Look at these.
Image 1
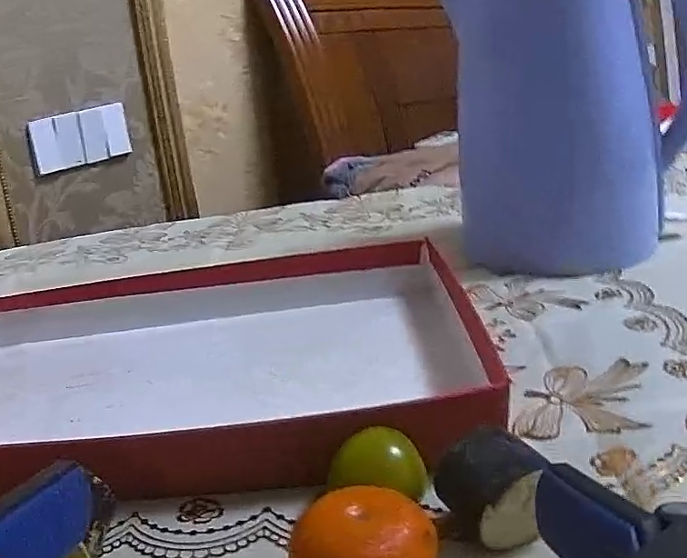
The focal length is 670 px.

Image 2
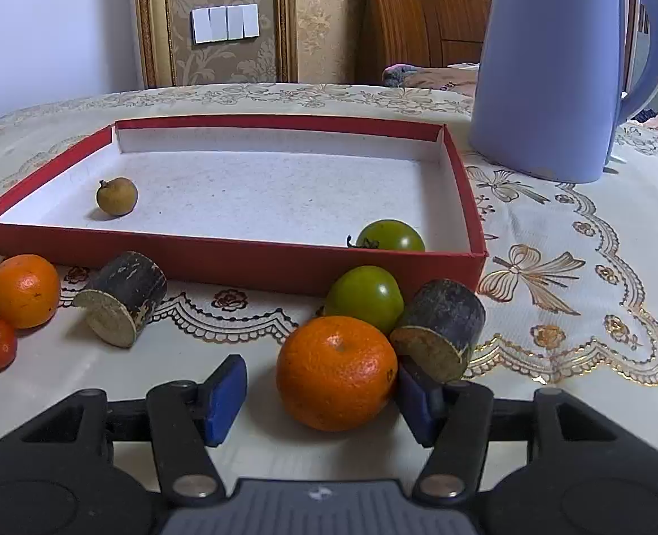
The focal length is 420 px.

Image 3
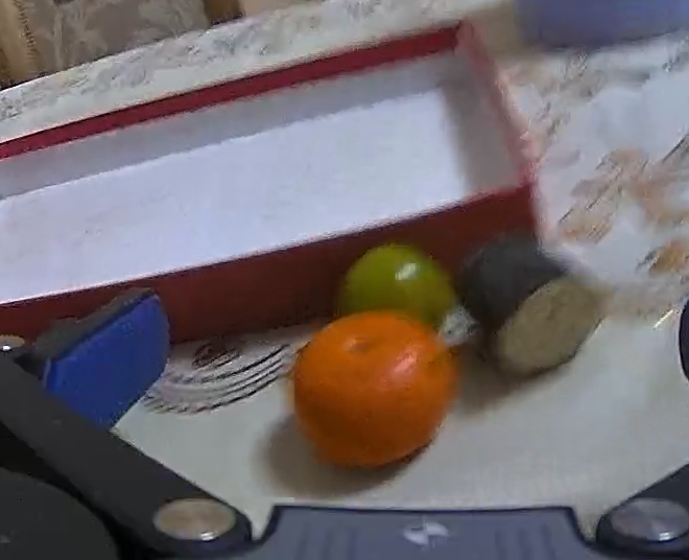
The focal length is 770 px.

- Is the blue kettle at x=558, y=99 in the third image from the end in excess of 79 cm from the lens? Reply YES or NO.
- NO.
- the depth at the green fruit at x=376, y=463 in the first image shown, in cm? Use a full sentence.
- The z-distance from the camera to the green fruit at x=376, y=463 in the first image shown is 22.0 cm.
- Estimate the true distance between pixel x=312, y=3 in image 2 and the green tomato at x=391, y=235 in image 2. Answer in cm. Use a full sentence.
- The segment joining pixel x=312, y=3 in image 2 and the green tomato at x=391, y=235 in image 2 has a length of 111.5 cm.
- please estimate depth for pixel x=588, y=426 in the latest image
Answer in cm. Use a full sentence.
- Pixel x=588, y=426 in the latest image appears at a camera distance of 19.9 cm.
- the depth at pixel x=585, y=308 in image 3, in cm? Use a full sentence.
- The depth of pixel x=585, y=308 in image 3 is 21.2 cm.
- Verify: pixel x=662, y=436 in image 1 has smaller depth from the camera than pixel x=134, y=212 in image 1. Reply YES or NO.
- YES.
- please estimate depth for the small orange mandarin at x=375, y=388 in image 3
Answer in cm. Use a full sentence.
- The range from the camera to the small orange mandarin at x=375, y=388 in image 3 is 19.8 cm.
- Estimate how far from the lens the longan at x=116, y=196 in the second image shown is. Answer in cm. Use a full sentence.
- The longan at x=116, y=196 in the second image shown is at a depth of 26.8 cm.
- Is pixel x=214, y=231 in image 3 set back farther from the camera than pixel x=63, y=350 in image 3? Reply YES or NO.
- YES.
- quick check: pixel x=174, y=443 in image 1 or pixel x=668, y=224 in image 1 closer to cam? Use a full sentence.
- Comparing how far pixel x=174, y=443 in image 1 and pixel x=668, y=224 in image 1 are from the camera, the nearer is pixel x=174, y=443 in image 1.
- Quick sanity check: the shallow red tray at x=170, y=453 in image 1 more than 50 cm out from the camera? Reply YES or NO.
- NO.
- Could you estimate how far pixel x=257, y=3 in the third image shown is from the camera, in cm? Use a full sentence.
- Pixel x=257, y=3 in the third image shown appears at a camera distance of 125.4 cm.
